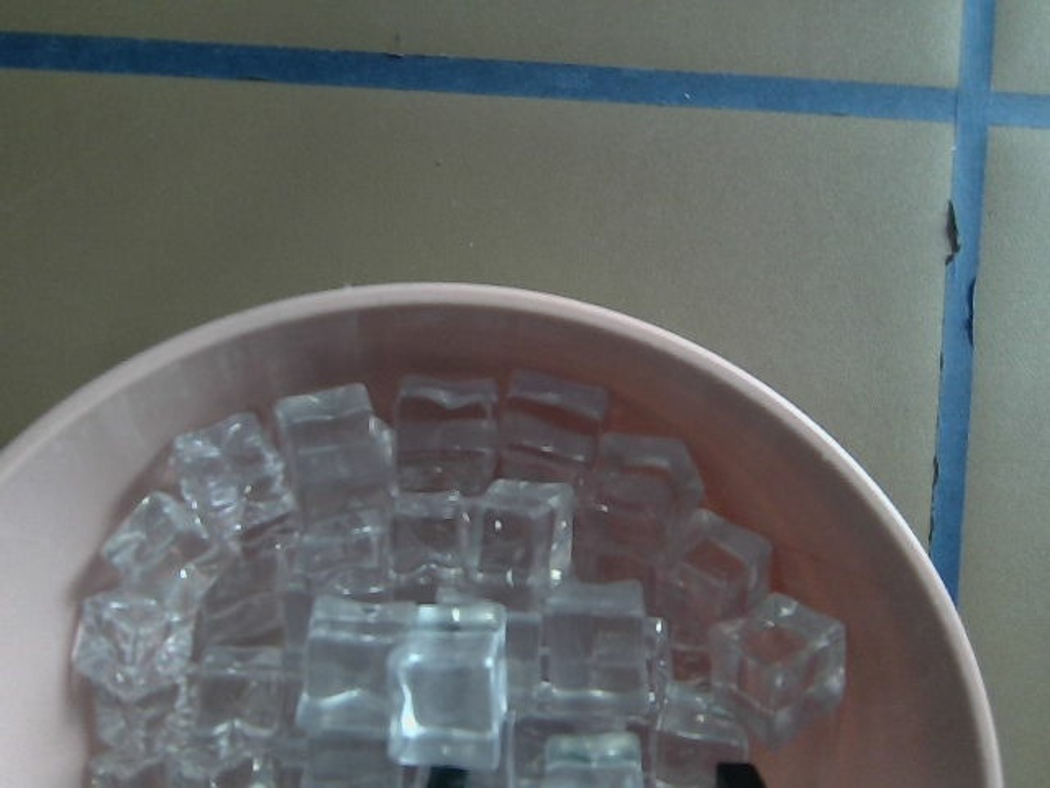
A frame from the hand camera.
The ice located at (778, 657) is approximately 3 cm in width.
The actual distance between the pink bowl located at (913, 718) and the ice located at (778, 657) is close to 3 cm.
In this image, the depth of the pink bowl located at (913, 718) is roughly 15 cm.
